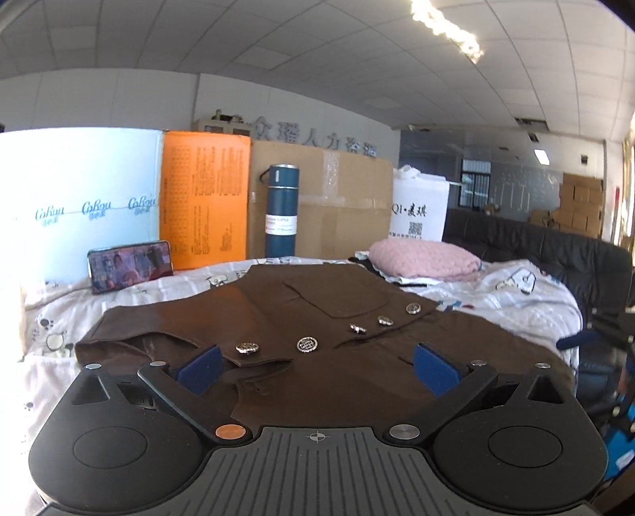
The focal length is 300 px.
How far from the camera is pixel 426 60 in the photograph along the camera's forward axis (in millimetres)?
2413

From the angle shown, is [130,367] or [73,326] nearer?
[130,367]

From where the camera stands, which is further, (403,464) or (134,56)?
(134,56)

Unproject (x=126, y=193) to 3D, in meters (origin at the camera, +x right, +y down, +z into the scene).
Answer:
(-0.318, -0.131, 0.404)

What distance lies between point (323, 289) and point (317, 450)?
37.4cm

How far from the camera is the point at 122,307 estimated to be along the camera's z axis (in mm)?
308

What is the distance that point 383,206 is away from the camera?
2.519ft

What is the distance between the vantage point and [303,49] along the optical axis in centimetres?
257.5

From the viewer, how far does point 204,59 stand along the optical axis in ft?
8.809

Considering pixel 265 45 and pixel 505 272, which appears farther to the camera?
pixel 265 45

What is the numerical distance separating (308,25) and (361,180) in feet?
8.064

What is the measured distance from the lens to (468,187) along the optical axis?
5468 mm

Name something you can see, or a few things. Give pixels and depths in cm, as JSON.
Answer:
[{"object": "brown buttoned vest", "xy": [317, 317], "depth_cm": 34.5}, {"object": "bedsheet", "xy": [516, 286], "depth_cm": 46.1}]

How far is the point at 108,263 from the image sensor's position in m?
0.388

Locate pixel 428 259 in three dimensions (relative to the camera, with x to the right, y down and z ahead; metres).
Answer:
(0.200, -0.026, 0.524)

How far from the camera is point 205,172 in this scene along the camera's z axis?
20.51 inches

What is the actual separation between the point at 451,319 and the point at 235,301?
278mm

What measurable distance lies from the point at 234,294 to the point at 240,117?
12.789 feet
